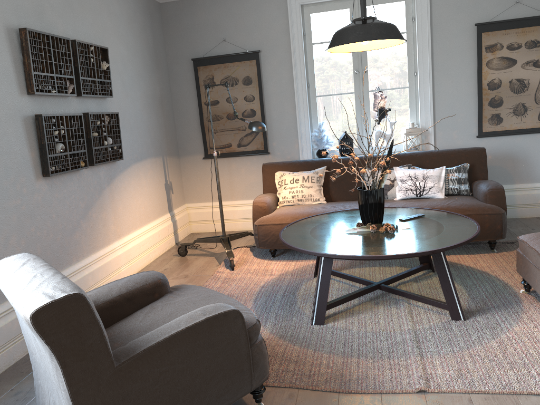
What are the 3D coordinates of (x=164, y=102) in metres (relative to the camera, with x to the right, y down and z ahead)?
(-1.17, -1.08, 5.19)

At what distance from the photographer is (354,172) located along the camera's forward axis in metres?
3.16

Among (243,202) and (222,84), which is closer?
(222,84)

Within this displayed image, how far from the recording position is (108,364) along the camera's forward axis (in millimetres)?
1569

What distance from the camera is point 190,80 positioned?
5338 mm

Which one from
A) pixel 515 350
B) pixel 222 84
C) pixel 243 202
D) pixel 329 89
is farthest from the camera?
pixel 243 202

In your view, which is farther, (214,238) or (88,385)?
(214,238)

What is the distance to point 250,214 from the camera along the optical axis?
5461 mm

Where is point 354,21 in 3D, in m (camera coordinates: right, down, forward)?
(0.52, -1.10, 2.89)

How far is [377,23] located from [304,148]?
2.52 meters

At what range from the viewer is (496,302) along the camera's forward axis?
2.93 meters

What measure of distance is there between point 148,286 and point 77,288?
2.57ft

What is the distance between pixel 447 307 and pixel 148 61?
3749 millimetres

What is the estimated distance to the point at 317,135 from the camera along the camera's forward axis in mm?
5083

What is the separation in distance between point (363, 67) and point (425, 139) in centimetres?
101

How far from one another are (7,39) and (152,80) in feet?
6.83

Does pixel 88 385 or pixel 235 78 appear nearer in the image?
pixel 88 385

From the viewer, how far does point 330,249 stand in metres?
2.74

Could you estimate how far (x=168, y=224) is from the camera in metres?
5.04

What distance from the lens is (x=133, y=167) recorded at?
4400 millimetres

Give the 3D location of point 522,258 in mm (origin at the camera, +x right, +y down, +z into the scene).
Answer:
(1565, 366, 2895)

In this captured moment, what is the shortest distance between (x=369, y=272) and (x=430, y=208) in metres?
0.68

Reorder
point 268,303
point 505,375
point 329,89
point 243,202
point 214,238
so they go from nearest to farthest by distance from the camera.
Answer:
point 505,375, point 268,303, point 214,238, point 329,89, point 243,202
